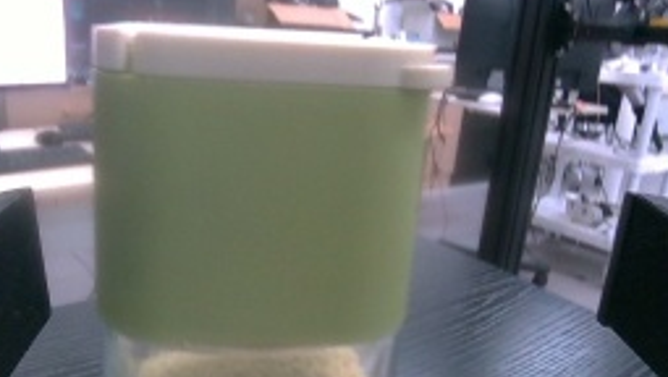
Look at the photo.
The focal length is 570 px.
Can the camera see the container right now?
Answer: Yes
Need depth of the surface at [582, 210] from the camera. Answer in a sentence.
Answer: The image puts the surface at [582, 210] at a depth of 2.60 metres.
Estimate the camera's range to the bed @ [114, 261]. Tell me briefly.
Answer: I don't see a bed.
